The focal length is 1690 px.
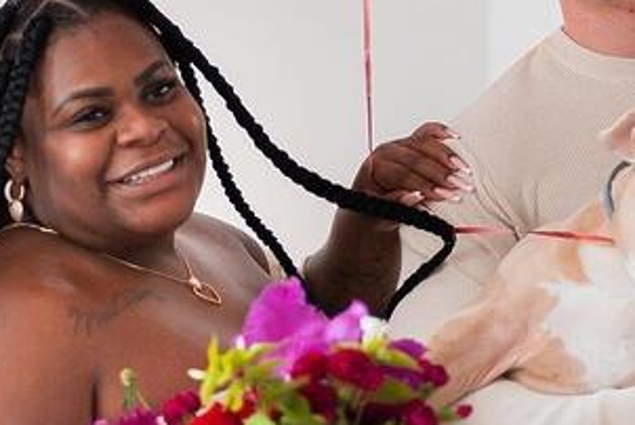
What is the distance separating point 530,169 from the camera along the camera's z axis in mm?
1428

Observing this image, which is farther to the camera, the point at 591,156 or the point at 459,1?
the point at 459,1

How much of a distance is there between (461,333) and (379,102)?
1.74 m

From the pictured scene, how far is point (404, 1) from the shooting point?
3.07m

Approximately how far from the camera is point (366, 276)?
1810mm

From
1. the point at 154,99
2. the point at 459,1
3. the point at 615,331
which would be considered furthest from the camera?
the point at 459,1

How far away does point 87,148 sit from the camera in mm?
1502

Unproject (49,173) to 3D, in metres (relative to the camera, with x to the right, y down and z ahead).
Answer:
(-0.24, -0.04, 1.54)

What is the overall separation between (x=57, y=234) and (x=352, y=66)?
1.59 metres

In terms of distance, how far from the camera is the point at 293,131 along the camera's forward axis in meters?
3.12

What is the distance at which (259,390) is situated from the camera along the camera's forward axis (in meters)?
1.15

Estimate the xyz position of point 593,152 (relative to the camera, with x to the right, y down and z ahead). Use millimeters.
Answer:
(232, -50, 1407)

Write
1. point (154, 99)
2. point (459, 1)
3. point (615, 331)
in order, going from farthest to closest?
point (459, 1) > point (154, 99) > point (615, 331)

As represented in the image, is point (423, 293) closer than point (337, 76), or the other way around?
point (423, 293)

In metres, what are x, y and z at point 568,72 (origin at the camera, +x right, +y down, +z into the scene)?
(0.22, -0.12, 1.45)

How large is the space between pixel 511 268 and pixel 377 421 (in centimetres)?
23

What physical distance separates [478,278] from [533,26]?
4.59ft

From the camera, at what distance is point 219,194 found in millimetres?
3047

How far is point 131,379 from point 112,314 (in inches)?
8.3

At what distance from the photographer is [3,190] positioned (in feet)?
5.19

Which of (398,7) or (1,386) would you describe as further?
(398,7)

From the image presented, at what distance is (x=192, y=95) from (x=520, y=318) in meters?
0.50

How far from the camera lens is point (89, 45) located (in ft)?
5.01
